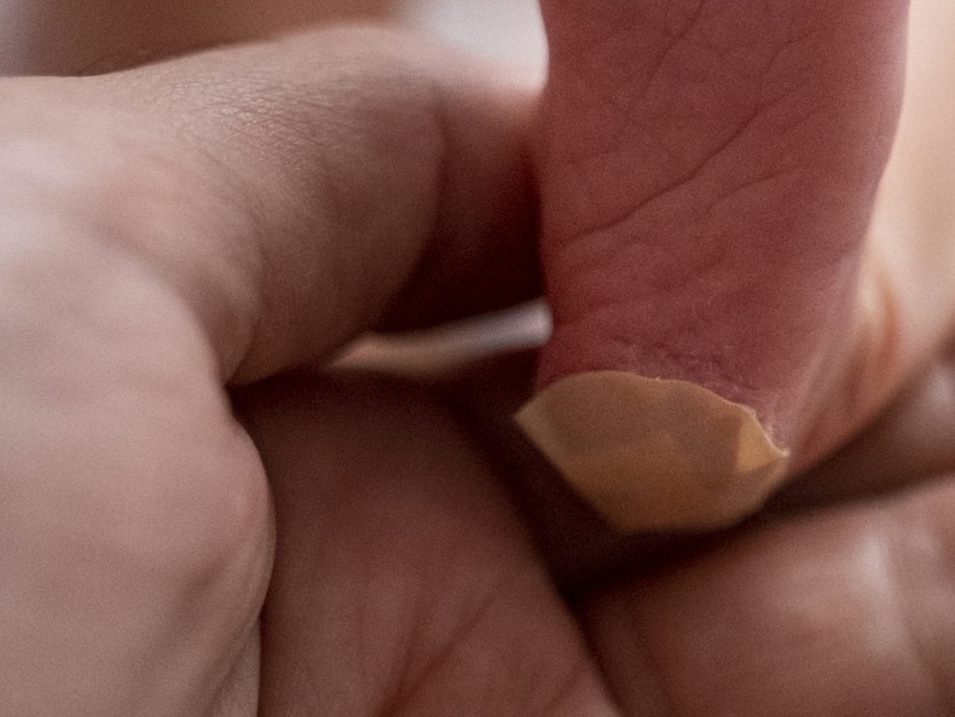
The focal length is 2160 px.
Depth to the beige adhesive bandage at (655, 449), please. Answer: 15.9 cm
